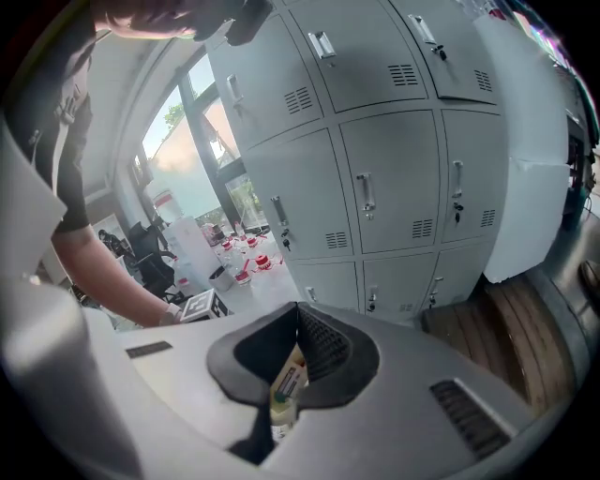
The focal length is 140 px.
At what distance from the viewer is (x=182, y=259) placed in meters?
1.261

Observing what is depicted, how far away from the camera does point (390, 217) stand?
396 millimetres

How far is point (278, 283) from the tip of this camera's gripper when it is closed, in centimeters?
62.2

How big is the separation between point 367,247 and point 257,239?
32.98 inches

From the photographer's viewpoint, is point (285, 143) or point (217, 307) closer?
point (217, 307)

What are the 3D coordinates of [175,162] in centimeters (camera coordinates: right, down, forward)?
(-171.0, -101.8, 143.8)

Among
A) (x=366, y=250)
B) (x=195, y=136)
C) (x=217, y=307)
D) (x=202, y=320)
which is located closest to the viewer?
(x=202, y=320)

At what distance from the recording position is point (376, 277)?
522 mm

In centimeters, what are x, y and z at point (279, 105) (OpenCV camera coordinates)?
(-5.8, -37.4, 31.6)

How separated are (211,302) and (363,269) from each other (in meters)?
0.511

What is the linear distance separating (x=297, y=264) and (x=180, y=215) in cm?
140.7

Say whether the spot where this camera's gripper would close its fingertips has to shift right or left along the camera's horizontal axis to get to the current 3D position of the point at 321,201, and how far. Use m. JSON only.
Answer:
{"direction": "right", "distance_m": 0.073}

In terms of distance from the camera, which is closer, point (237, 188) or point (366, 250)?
point (366, 250)

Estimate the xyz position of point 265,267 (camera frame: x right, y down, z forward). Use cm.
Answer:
(-17.5, 15.8, 69.8)

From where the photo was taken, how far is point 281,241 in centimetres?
56.3

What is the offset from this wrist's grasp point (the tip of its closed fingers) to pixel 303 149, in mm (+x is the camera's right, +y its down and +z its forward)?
(16, -303, 263)

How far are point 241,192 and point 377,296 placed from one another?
153.1cm

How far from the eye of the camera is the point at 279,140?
37.0cm

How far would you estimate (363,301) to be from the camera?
617 mm

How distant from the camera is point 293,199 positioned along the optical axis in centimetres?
45.7

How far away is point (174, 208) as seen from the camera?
3.735 feet

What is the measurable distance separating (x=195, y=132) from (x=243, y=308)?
182.4 cm

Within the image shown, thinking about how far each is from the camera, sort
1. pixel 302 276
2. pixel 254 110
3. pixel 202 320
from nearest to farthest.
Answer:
pixel 202 320
pixel 254 110
pixel 302 276

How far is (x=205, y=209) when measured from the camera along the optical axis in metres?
1.692

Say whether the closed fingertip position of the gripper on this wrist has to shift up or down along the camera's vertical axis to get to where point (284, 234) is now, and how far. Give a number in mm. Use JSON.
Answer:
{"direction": "up", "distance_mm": 59}

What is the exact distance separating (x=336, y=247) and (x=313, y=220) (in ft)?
0.434

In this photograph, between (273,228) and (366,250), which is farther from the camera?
(273,228)
